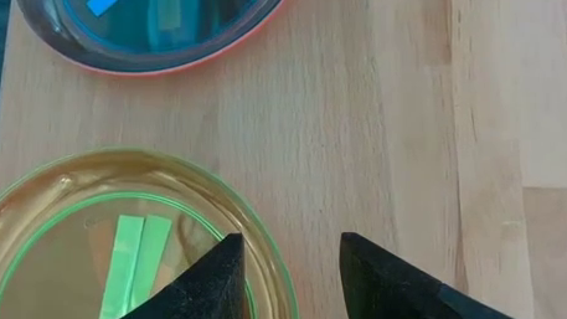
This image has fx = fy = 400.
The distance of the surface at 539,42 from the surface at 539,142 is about 8.7 centimeters.
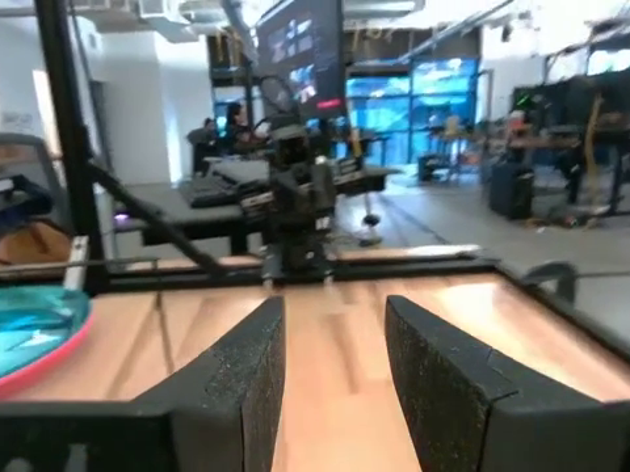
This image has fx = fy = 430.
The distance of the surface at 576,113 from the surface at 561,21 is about 149.4 centimeters.
